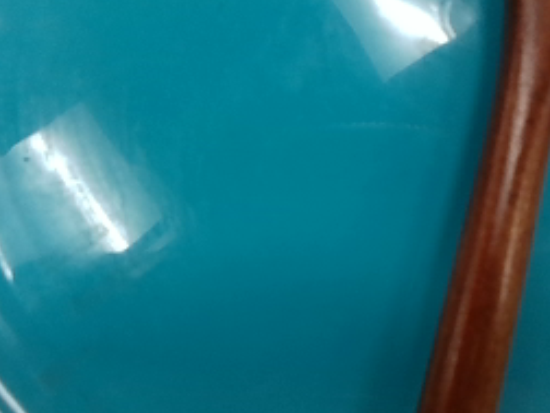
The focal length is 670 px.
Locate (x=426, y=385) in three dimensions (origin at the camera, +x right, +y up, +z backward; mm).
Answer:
(20, -23, -87)

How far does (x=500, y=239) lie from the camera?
83 mm

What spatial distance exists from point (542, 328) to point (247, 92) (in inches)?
2.01

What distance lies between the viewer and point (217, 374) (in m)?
0.09

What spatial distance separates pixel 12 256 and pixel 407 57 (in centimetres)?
6.0

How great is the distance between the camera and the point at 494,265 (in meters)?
0.08

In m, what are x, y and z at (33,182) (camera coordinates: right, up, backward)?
(-0.033, 0.003, -0.092)

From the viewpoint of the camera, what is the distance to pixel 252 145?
0.301 feet

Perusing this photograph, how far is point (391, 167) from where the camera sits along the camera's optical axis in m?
0.09

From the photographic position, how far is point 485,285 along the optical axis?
0.273 feet

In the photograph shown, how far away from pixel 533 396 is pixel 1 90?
83 millimetres

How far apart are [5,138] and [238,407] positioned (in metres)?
0.05

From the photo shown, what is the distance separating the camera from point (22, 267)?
9.1 centimetres

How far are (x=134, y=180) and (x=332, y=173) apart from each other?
2.7cm

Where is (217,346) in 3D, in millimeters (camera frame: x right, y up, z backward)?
(-8, -19, -91)

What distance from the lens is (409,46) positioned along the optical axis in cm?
9.1

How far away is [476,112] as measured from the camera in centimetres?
9.1

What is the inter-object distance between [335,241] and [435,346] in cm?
1.9
